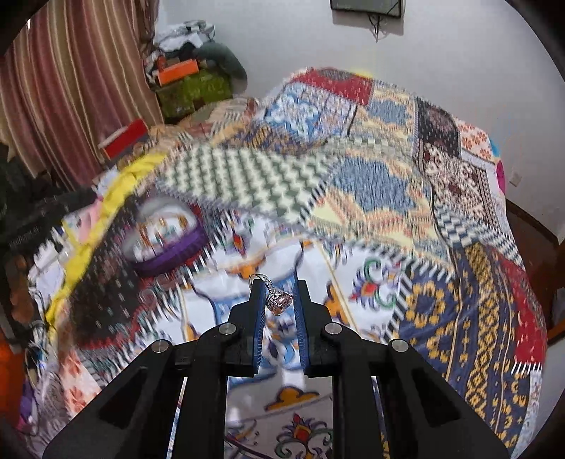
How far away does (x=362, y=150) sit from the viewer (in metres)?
0.347

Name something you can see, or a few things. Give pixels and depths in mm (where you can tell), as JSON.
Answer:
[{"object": "silver ring", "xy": [277, 300]}, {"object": "purple box", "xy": [166, 247], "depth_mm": 202}, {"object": "patchwork bedspread", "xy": [388, 198], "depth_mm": 254}]

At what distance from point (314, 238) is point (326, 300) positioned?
0.195 ft

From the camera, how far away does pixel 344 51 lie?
925mm

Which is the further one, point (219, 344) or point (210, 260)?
point (210, 260)

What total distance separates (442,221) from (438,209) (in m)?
0.044

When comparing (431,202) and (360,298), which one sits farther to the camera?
(431,202)

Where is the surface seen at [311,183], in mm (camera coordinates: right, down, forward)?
(42, -59, 249)

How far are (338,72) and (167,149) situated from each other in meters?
0.665

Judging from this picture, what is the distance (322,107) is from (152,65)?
1.618 metres

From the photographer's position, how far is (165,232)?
226mm

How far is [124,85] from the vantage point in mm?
1075

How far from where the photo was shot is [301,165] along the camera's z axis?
271 mm

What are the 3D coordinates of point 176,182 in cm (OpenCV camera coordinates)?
(-15.0, -7.7, 30.0)

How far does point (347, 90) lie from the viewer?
51.2 centimetres

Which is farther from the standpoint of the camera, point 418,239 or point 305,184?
point 305,184

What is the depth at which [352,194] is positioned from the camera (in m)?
0.249

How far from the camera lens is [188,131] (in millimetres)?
843
